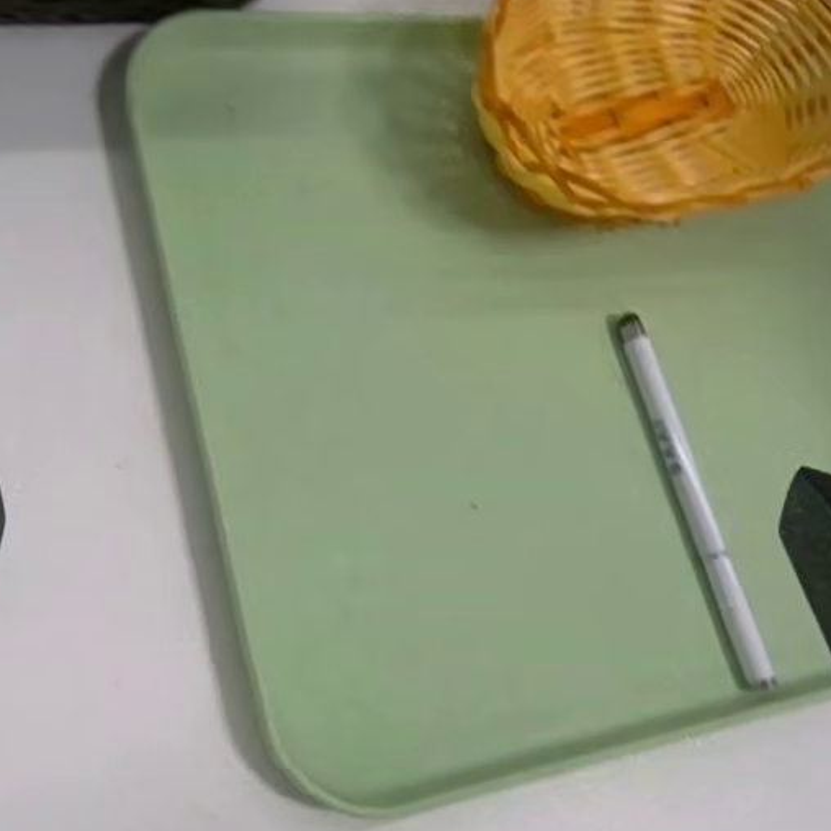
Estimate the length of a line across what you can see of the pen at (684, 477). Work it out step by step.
True size ≈ 13.8 cm
Opposite edges: (624, 315), (763, 687)
Size in pixels = √((763 − 624)² + (687 − 315)²) = 397 px
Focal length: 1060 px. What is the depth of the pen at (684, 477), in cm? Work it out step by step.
Distance = focal length × true size / size in pixels = 1060 × 13.8 / 397 = 36.8 cm
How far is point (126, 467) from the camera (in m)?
0.316
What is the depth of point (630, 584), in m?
0.354
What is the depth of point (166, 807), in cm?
29.2
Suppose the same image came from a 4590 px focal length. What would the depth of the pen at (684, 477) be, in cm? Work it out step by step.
Distance = focal length × true size / size in pixels = 4590 × 13.8 / 397 = 159.6 cm
